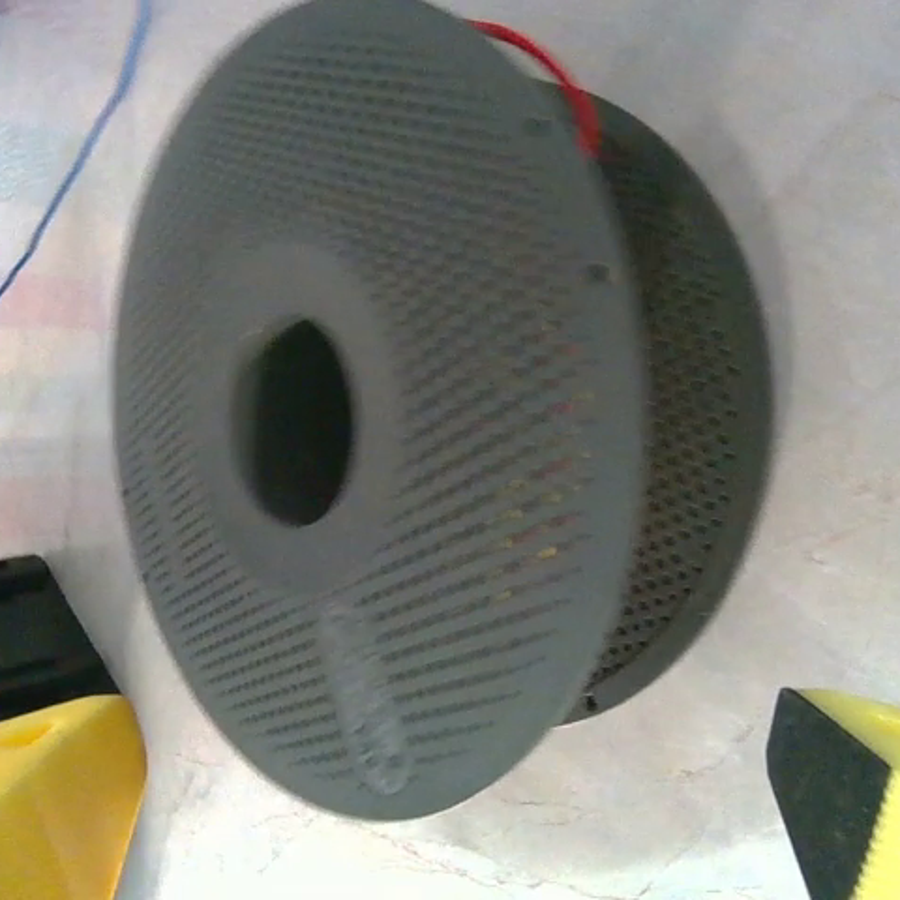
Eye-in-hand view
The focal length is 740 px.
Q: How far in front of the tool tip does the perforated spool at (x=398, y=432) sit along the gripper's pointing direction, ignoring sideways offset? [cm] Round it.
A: 7 cm.
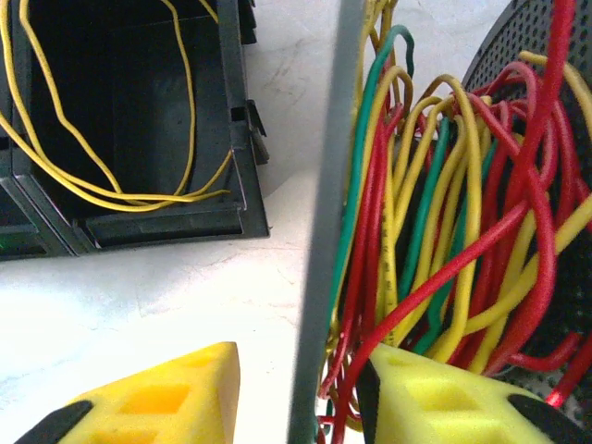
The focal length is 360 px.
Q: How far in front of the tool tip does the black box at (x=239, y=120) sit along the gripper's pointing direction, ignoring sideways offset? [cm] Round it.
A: 11 cm.
